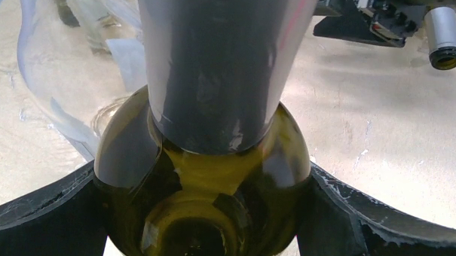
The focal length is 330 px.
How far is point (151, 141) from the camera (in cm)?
9.4
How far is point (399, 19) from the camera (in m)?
0.248
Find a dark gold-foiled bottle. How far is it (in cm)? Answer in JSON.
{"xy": [201, 211], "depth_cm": 9.4}
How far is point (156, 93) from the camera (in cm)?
8.5
